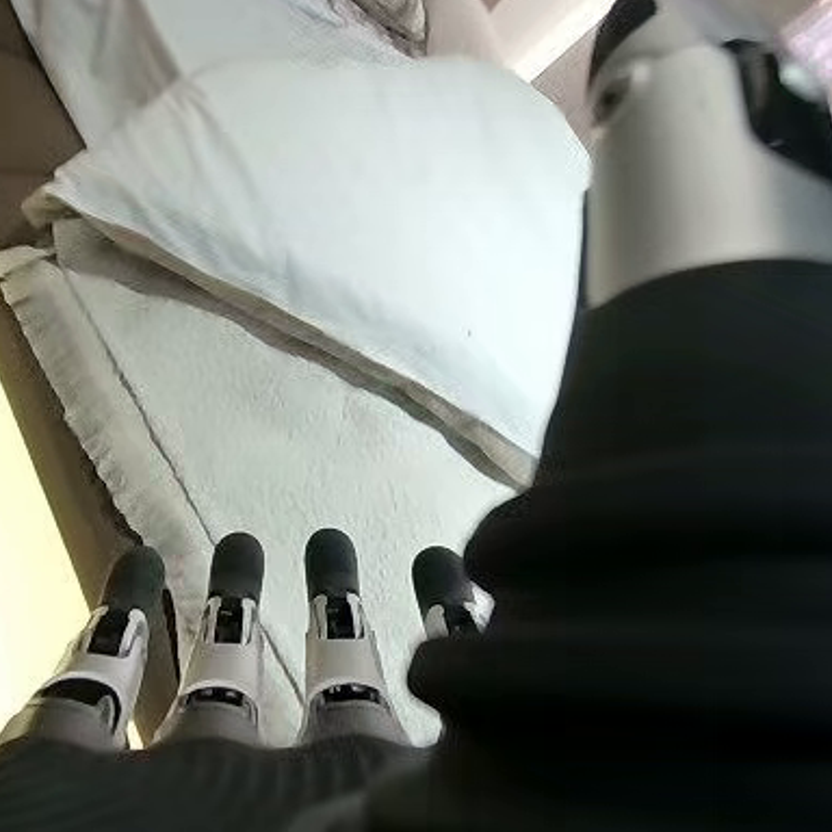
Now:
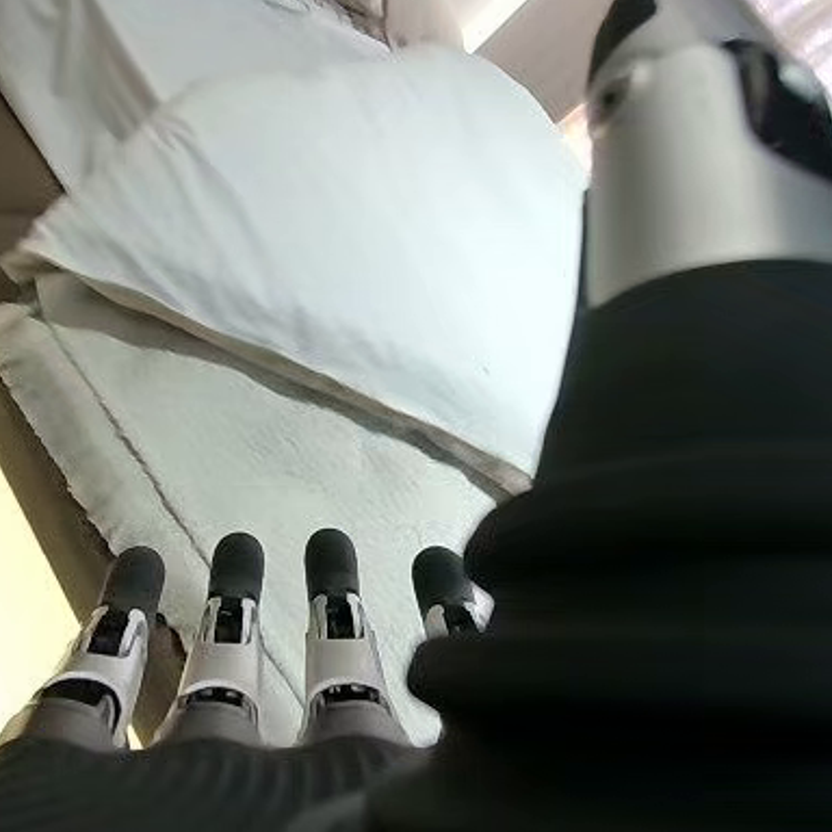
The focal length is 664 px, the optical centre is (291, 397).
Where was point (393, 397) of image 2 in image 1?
[377, 352]
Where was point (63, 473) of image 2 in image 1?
[63, 404]
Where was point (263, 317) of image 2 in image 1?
[256, 266]
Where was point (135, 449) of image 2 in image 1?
[129, 383]
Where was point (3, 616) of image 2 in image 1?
[1, 544]
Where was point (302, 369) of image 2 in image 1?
[291, 318]
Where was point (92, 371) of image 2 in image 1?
[97, 312]
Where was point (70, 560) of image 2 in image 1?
[63, 486]
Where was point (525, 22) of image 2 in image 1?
[576, 60]
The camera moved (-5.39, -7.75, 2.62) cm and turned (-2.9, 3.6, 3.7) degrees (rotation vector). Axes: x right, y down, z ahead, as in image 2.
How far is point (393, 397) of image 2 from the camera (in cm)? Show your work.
In image 1: (377, 352)
Lens distortion: small
Corrected for the turn = (377, 352) rotated by (2.9, -3.6, -3.7) degrees = (331, 314)
Disparity in y = 314 - 397 = -83 px
Pixels from centre = 314 - 397 = -83 px
Depth = (focal length * move down - pixels from centre * move ahead) / disparity = (664 * (-7.75) - (-83) * 2.62) / (-83) = (-5146 - (-217.46)) / (-83) = -4928.54 / (-83) = 59.4 cm
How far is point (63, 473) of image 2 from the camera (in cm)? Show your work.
In image 1: (63, 404)
Lens distortion: small
Corrected for the turn = (63, 404) rotated by (2.9, -3.6, -3.7) degrees = (15, 387)
Disparity in y = 387 - 473 = -86 px
Pixels from centre = 387 - 397 = -10 px
Depth = (focal length * move down - pixels from centre * move ahead) / disparity = (664 * (-7.75) - (-10) * 2.62) / (-86) = (-5146 - (-26.2)) / (-86) = -5119.8 / (-86) = 59.5 cm
